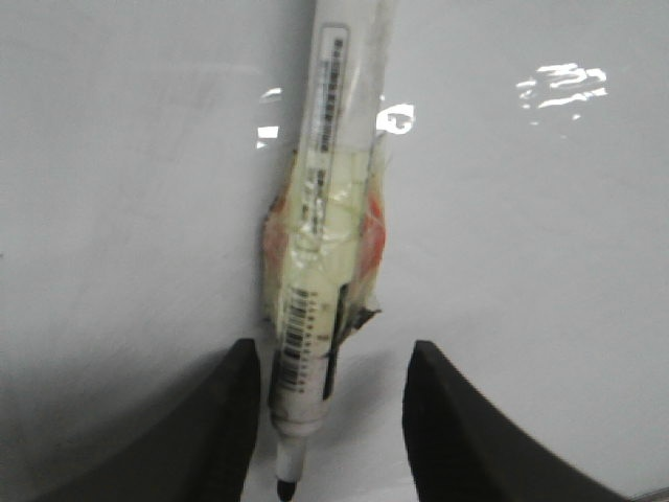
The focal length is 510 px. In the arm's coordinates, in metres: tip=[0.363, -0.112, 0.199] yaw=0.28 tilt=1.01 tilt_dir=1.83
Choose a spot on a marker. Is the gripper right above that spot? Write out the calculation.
Marker: at (324, 227)
Spot straight below the gripper: (333, 376)
Offset right in the picture ≈ -0.004 m
Offset up in the picture ≈ 0.018 m
Picture right, in the arm's axes = (cos(yaw), sin(yaw)) = (cos(0.28), sin(0.28)) = (0.961, 0.276)
Picture up, in the arm's axes = (-sin(yaw), cos(yaw)) = (-0.276, 0.961)
Move = offset right × picture right + offset up × picture up = -0.004 × (0.961, 0.276) + 0.018 × (-0.276, 0.961) = (-0.009, 0.016) m
New position = tip + move = (0.363, -0.112) + (-0.009, 0.016) = (0.354, -0.096) m
Length of the move = √((-0.009)² + 0.016²) = 0.018 m
Lined up (within 0.02 m)? 0.018 < 0.02, so yes
